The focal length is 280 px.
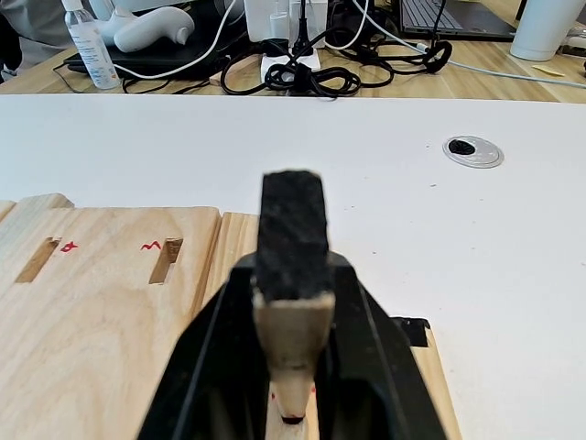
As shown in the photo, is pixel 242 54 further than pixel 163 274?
Yes

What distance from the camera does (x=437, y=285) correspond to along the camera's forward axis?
19.5 cm

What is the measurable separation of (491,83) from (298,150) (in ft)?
1.118

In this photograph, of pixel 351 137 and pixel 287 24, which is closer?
pixel 351 137

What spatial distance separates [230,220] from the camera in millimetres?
200

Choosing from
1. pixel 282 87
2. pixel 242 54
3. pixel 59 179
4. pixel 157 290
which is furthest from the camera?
pixel 242 54

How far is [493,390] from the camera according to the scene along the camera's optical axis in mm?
152

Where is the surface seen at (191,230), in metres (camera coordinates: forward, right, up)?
(0.194, -0.070, 0.004)

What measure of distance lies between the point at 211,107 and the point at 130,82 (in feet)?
0.610

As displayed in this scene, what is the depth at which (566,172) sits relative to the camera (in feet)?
0.880

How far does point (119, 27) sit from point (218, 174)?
1.289 feet

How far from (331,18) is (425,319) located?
1.711ft

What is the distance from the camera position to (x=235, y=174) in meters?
0.282

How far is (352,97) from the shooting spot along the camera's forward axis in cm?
39.8

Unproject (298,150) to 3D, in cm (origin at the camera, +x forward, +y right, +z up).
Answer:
(30.6, 0.7, 9.4)

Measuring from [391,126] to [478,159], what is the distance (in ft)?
0.328

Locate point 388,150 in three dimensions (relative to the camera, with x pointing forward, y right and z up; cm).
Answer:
(30.1, 10.4, 9.3)

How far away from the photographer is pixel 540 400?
148 mm

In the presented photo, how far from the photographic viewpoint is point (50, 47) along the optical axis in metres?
0.760

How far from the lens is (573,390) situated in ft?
0.492

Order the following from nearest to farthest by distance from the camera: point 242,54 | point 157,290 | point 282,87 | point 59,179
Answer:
point 157,290 < point 59,179 < point 282,87 < point 242,54

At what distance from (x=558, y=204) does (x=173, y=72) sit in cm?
51.5
